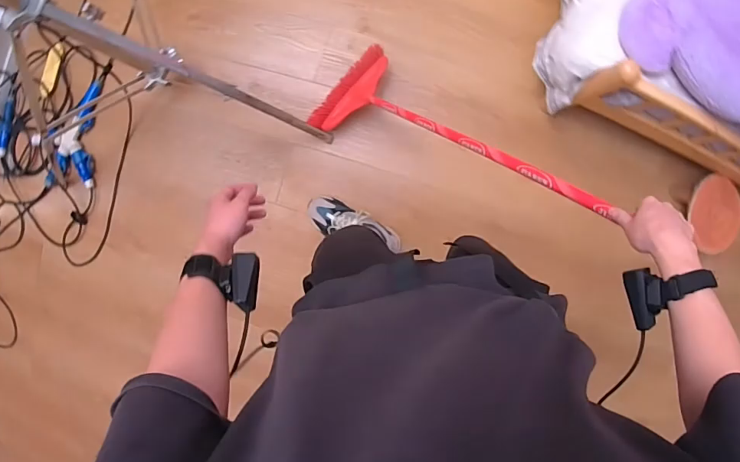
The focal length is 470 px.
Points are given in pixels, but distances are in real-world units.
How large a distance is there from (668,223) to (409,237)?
0.940m

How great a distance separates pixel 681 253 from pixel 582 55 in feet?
2.567

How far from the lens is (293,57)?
141.3 centimetres

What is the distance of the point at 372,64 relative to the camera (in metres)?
1.321

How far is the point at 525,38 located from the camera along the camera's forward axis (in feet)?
4.788

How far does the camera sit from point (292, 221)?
4.544 feet

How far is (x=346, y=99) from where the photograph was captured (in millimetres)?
1283

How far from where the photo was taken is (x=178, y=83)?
1.352 metres

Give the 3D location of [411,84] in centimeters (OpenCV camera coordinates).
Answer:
(12.6, -45.9, 142.4)

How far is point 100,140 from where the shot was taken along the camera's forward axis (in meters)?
1.392

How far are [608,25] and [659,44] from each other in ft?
0.491

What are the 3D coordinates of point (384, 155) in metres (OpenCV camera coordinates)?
(0.043, -0.234, 1.452)

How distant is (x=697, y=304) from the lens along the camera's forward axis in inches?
15.81

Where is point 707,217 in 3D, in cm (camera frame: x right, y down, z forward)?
(114.0, -4.3, 130.6)

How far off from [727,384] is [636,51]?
0.920 metres

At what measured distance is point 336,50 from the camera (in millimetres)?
1396
